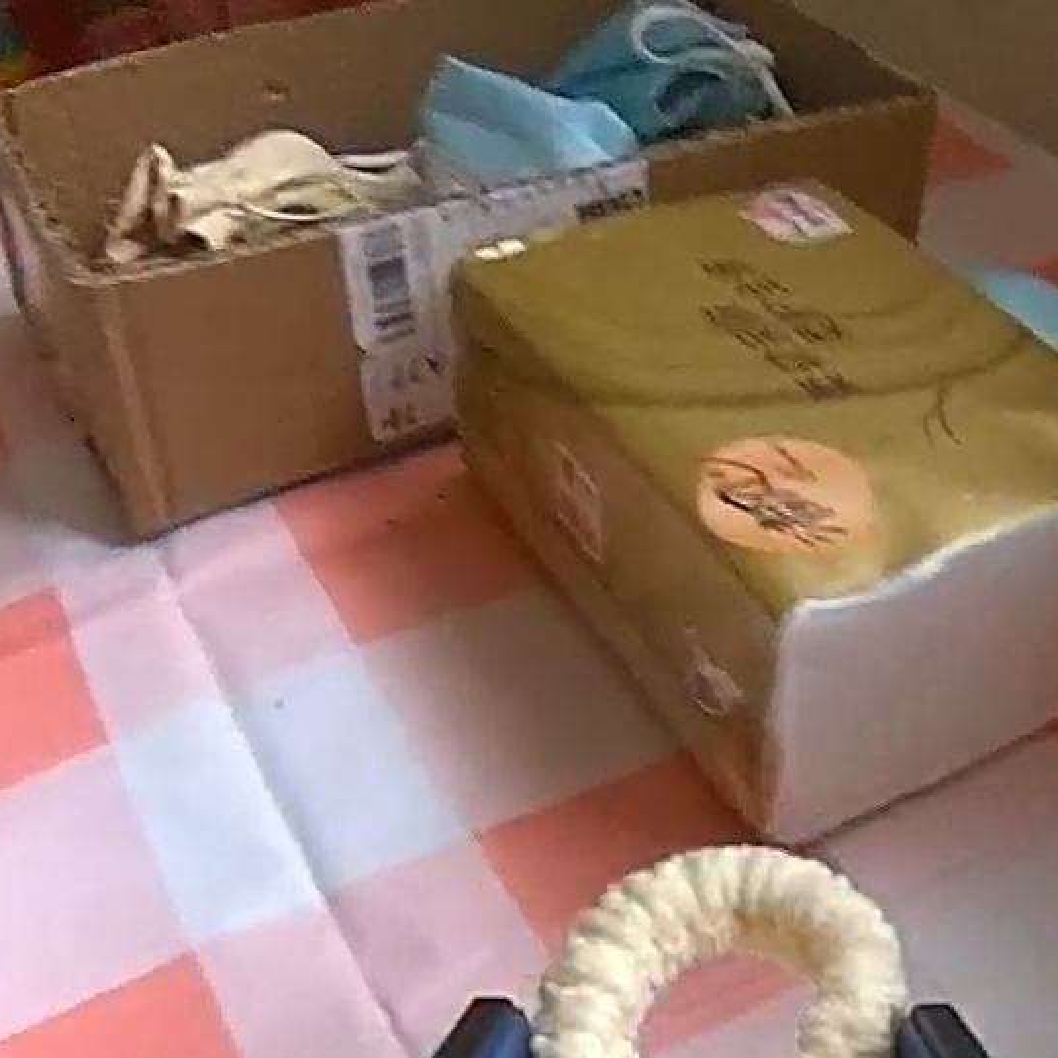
Operator: If the image were mistakenly rotated a full 360 degrees, which side of centre would the gold tissue pack land on, right or left?
Robot: right
Operator: If you counted objects on each side of the photo's vertical midline, which side's count, right or left, would leave out the open cardboard box located at (187, 336)?
Robot: right
Operator: Assuming x increases rightward, does the cream scrunchie have a smaller x-coordinate than the image's centre pixel?
Robot: no
